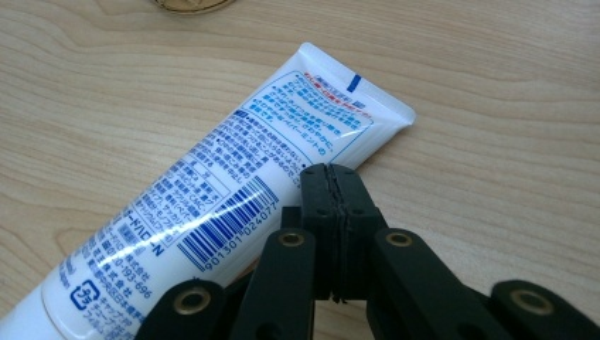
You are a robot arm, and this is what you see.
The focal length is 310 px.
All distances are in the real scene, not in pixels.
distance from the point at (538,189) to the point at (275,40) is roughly 13.1cm
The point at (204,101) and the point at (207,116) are 0.9cm apart.
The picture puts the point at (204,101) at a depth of 14.6cm.
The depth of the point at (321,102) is 10.9cm.
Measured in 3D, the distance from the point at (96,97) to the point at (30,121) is 3.6cm.
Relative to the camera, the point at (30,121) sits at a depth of 15.5cm.
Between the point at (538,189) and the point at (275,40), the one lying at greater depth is the point at (275,40).
